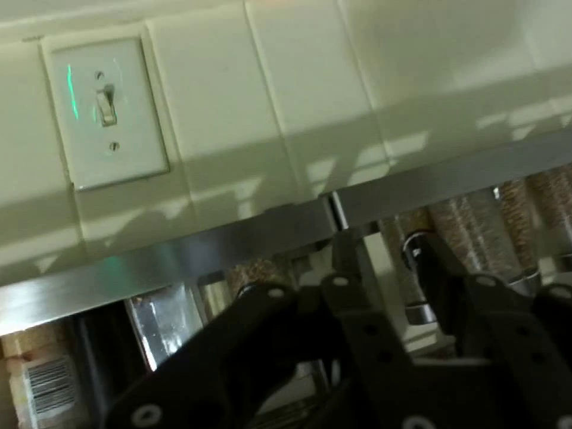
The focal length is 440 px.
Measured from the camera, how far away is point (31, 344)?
0.270m

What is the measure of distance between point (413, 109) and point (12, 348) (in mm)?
342

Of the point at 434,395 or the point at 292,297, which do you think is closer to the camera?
the point at 434,395

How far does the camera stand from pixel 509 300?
0.116m

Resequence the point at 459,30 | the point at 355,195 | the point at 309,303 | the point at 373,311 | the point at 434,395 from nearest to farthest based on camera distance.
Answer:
the point at 434,395 → the point at 373,311 → the point at 309,303 → the point at 355,195 → the point at 459,30

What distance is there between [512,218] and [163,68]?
0.951 feet

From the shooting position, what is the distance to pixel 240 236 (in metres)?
0.255

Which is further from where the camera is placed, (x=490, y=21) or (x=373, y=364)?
(x=490, y=21)

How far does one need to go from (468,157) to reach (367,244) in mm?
106

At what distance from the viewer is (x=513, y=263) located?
27.7cm

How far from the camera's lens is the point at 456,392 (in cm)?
8.6

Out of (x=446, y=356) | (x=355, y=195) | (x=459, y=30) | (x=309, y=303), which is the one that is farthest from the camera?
(x=459, y=30)

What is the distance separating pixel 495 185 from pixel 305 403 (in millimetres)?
199

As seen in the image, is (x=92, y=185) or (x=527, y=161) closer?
(x=527, y=161)

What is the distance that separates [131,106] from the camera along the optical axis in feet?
1.146

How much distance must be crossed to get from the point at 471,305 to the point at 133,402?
0.085 m

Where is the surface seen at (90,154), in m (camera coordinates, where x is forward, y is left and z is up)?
(0.340, 0.148, 0.046)

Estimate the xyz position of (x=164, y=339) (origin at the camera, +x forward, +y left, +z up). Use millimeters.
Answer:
(268, 73, -76)

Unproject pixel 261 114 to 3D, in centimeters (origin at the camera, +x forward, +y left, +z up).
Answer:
(36.3, 2.0, 8.3)

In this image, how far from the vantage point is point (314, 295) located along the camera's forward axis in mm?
128

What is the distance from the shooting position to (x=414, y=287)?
304 mm

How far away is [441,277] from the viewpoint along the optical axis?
0.141m

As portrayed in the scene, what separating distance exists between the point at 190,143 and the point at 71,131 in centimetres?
8.9
